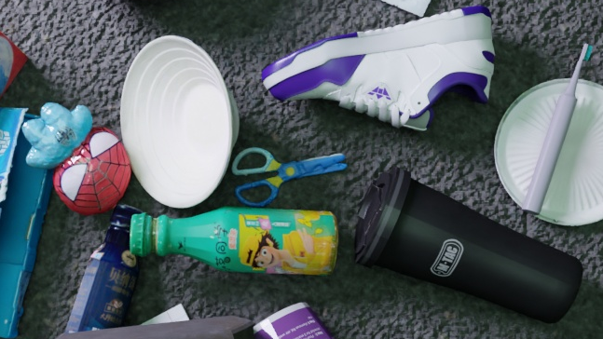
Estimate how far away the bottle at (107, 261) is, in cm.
90.9
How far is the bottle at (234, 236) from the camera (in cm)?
88.2
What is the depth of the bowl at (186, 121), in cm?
89.7
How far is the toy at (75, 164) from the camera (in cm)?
90.4
